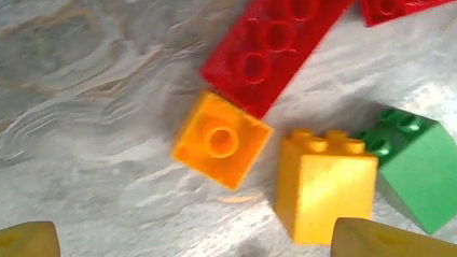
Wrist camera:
Which side of the green lego at (x=430, y=181) do I put my fingers on to slide it closer to the gripper, right or left, in the camera view?
Answer: right
With the camera turning rightward, would whatever is at the centre of the current view leave the shot later or earlier than the green lego at (x=430, y=181)?
Answer: earlier
